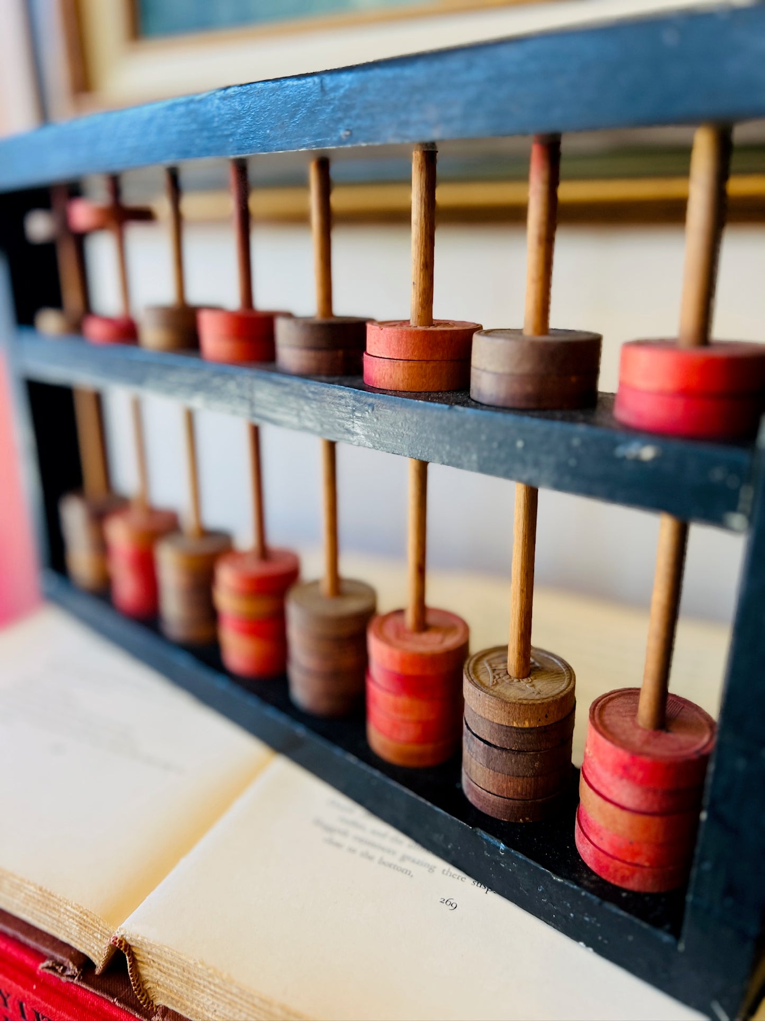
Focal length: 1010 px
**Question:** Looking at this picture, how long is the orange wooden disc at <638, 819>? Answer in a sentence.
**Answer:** The maximum extent of the orange wooden disc at <638, 819> is roughly 2.9 centimeters.

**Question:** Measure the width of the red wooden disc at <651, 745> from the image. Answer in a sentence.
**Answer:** The width across the red wooden disc at <651, 745> works out to 3.0 centimeters.

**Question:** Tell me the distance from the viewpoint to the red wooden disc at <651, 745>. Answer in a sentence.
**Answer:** In this image, the depth of the red wooden disc at <651, 745> is roughly 24.3 centimeters.

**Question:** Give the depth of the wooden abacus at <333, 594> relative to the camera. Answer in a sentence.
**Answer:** The camera sees the wooden abacus at <333, 594> at a depth of 33.9 centimeters.

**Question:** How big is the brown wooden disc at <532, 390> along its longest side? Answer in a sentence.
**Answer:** The true length of the brown wooden disc at <532, 390>, not its pixel size, is 3.0 centimeters.

